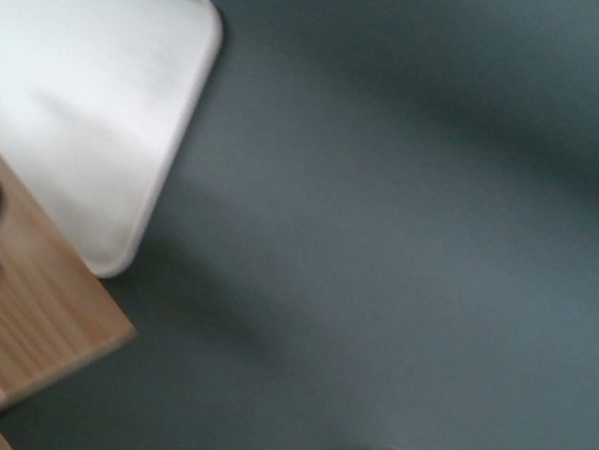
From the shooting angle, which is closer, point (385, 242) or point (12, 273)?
point (12, 273)

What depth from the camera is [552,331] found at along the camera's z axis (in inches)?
19.39

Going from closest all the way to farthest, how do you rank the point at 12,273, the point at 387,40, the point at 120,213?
the point at 12,273, the point at 387,40, the point at 120,213

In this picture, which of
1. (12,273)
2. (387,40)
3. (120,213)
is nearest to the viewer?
(12,273)

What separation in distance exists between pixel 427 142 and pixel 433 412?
0.238 metres

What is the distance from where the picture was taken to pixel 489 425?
0.503 metres

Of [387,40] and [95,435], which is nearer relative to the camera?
[387,40]

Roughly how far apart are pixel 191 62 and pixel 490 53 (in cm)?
25.1

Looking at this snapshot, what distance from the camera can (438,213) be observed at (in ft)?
1.626

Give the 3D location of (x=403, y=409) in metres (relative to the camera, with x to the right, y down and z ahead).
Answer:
(0.094, 0.167, 0.509)

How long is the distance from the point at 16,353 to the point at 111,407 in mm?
324

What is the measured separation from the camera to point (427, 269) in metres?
0.499

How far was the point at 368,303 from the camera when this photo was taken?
50.6cm

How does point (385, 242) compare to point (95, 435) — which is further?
point (95, 435)

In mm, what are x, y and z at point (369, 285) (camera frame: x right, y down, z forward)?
(61, 54, 505)

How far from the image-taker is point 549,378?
1.625ft

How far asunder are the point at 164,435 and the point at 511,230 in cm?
37.2

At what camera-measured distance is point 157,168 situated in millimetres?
516

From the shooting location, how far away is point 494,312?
49.6 centimetres

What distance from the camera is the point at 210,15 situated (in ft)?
1.637

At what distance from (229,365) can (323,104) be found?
25.1 centimetres

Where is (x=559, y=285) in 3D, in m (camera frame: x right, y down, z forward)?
(0.219, 0.052, 0.490)

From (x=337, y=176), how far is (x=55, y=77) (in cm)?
27.4
